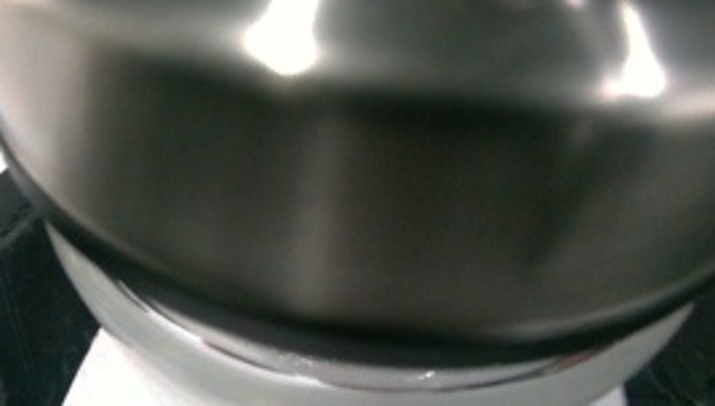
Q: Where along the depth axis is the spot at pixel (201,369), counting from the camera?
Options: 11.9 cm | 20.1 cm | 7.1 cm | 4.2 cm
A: 7.1 cm
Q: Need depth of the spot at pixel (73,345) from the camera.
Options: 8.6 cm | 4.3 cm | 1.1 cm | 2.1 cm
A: 8.6 cm
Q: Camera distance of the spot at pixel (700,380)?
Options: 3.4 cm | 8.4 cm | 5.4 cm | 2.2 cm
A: 8.4 cm
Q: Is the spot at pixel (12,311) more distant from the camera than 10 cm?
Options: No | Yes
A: No
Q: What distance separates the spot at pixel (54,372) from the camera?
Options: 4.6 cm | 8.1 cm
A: 8.1 cm
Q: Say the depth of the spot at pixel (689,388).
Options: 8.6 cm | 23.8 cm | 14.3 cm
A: 8.6 cm
